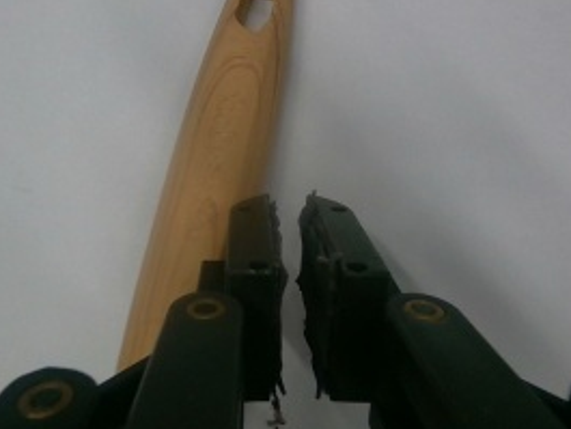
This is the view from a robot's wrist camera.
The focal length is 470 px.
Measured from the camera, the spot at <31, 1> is 0.13 m away.
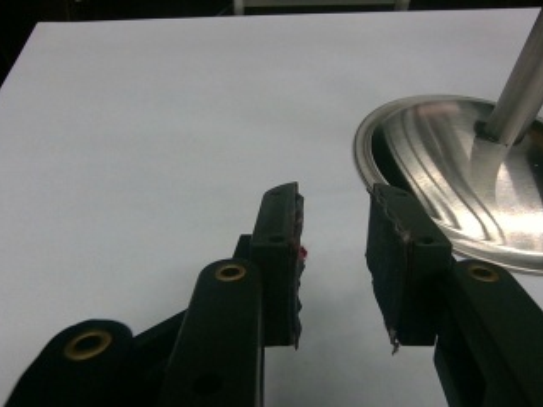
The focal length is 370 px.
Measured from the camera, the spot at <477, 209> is 0.16 m away.
